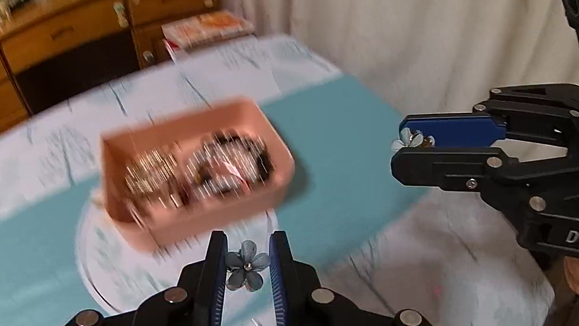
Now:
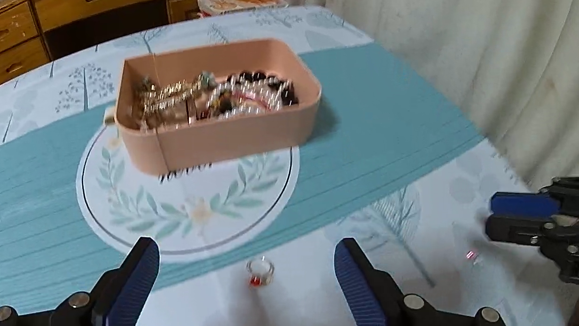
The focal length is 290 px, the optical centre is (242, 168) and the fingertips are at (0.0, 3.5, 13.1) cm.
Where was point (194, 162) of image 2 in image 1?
[180, 236]
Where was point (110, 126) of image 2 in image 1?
[99, 210]
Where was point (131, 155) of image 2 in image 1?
[124, 236]
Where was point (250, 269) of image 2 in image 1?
out of view
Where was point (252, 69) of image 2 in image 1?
[223, 129]
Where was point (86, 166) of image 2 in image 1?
[83, 246]
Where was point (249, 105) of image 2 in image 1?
[227, 178]
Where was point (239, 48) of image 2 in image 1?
[211, 114]
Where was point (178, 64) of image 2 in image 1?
[154, 136]
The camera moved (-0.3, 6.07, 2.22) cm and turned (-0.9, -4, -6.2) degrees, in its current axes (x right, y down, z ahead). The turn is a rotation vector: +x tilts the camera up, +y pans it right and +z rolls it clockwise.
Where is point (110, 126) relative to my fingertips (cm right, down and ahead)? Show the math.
Same point in image 1: (99, 210)
Lens distortion: too large to triangulate
Estimated depth ≈ 28.2 cm
Right of the camera ≈ -14.0 cm
Down from the camera ≈ -4.4 cm
Offset = (right, down, depth) − fingertips = (-14.0, -4.4, 28.2) − (0.0, 3.5, 13.1) = (-14.0, -7.9, 15.1) cm
Between the fingers? no
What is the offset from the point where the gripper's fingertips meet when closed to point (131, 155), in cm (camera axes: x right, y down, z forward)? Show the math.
Same point in image 1: (124, 236)
Lens distortion: too large to triangulate
Estimated depth ≈ 22.9 cm
Right of the camera ≈ -9.3 cm
Down from the camera ≈ -1.1 cm
Offset = (right, down, depth) − fingertips = (-9.3, -1.1, 22.9) − (0.0, 3.5, 13.1) = (-9.3, -4.6, 9.8) cm
Between the fingers? no
